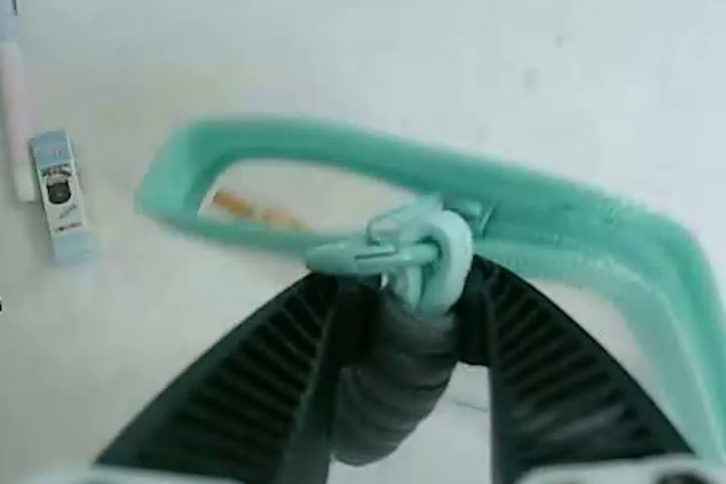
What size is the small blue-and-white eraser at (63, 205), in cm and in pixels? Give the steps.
True size ~ 6.2 cm
Edges: (48, 132), (75, 260)
Size in pixels = sqrt((75 - 48)**2 + (260 - 132)**2) = 131 px
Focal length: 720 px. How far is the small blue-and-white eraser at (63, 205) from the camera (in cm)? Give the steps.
Depth = focal length * true size / size in pixels = 720 * 6.2 / 131 = 34.1 cm
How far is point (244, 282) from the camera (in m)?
0.337
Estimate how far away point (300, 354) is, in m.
0.105
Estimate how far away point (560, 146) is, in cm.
38.2
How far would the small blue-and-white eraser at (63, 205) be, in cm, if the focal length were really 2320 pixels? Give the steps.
Depth = focal length * true size / size in pixels = 2320 * 6.2 / 131 = 109.8 cm
